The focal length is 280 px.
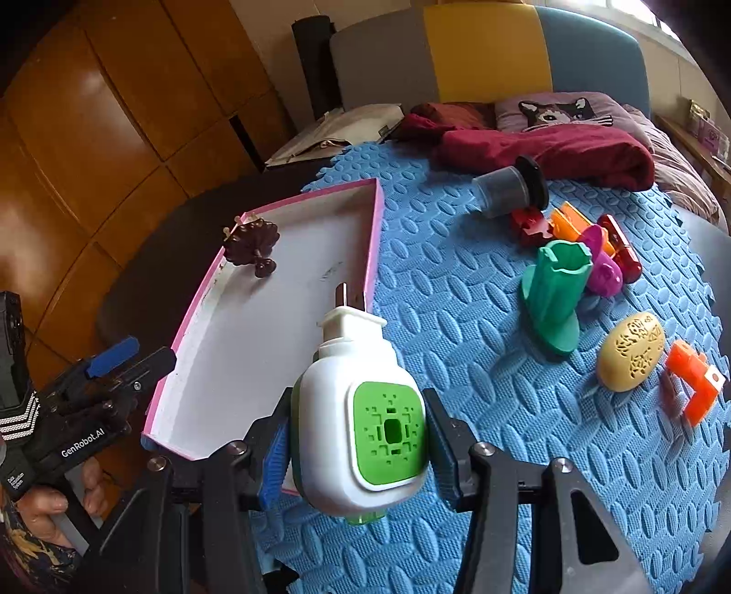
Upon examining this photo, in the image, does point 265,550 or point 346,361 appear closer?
point 346,361

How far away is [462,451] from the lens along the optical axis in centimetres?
7.6

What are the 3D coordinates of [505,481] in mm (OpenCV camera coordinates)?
(40, 44, 60)

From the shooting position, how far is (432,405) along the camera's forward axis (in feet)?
0.338

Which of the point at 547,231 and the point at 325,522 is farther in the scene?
the point at 547,231

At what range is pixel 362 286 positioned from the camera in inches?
9.26

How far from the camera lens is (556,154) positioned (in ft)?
0.743

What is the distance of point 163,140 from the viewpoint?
70.1cm

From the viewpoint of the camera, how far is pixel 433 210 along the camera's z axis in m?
0.273

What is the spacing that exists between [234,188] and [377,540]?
72.2 cm

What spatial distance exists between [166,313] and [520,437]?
46.1 centimetres

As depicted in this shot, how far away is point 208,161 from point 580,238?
1248 millimetres

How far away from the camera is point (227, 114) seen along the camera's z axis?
902 millimetres

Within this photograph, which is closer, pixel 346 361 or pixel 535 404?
pixel 346 361

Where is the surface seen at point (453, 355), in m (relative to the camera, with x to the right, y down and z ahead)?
(0.064, 0.025, 0.182)

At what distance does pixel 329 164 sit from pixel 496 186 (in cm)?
34.7

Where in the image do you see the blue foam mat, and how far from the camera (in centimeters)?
(457, 297), 20.7 centimeters

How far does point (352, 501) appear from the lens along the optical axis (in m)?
0.075
